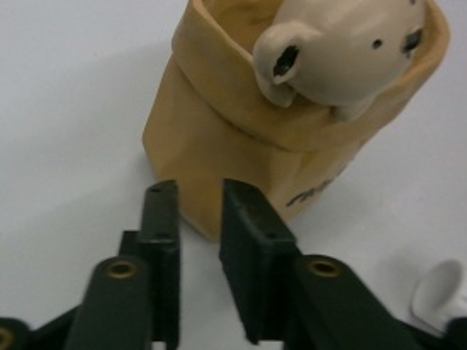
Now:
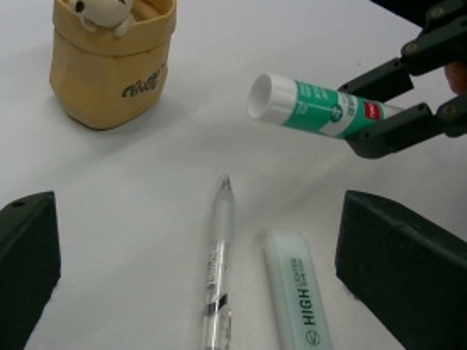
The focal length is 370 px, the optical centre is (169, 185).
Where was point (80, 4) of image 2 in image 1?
[291, 54]
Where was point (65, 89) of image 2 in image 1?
[175, 172]
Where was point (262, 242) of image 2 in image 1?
out of view
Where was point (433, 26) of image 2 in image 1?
moved
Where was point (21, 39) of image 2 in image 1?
[99, 36]
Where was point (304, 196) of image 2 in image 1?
out of view
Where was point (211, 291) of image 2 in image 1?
out of view
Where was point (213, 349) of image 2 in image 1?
out of view
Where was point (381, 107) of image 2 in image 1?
moved
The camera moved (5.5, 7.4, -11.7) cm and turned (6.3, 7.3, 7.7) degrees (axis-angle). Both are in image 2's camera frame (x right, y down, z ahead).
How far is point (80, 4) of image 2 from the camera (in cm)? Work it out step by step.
In image 1: (291, 54)
Lens distortion: small
Without the rotation = (291, 54) rotated by (-6.3, -7.3, -7.7) degrees = (223, 90)
Disparity in x = 223 - 80 = 143 px
Pixels from centre = 223 - 169 = 54 px
Depth = (focal length · move right - pixels from centre · move ahead) / disparity = (370 · 5.5 - 54 · (-11.7)) / 143 = (2035 - (-631.8)) / 143 = 2666.8 / 143 = 18.6 cm
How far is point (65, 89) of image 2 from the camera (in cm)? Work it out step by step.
In image 1: (175, 172)
Lens distortion: small
Without the rotation = (175, 172) rotated by (-6.3, -7.3, -7.7) degrees = (129, 215)
Disparity in y = 215 - 89 = 126 px
Pixels from centre = 215 - 185 = 30 px
Depth = (focal length · move down - pixels from centre · move ahead) / disparity = (370 · 7.4 - 30 · (-11.7)) / 126 = (2738 - (-351)) / 126 = 3089 / 126 = 24.5 cm
